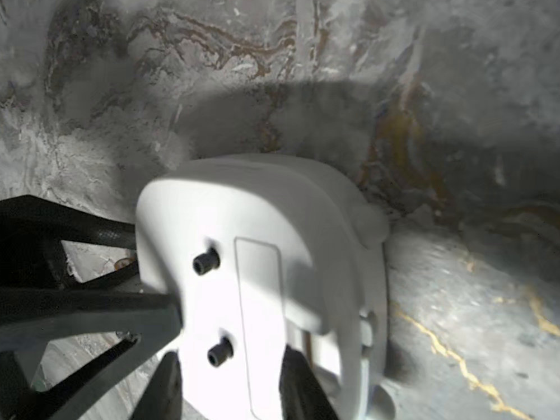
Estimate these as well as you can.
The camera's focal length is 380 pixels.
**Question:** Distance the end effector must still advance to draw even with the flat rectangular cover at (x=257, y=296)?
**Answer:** approximately 1.9 cm

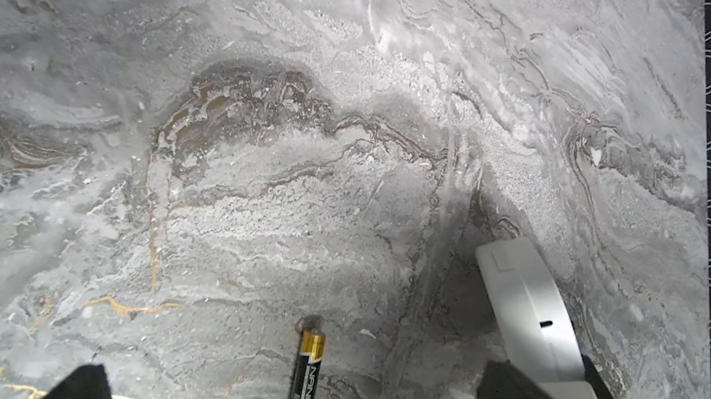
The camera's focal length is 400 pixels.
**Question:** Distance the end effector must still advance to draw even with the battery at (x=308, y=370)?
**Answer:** approximately 9.8 cm

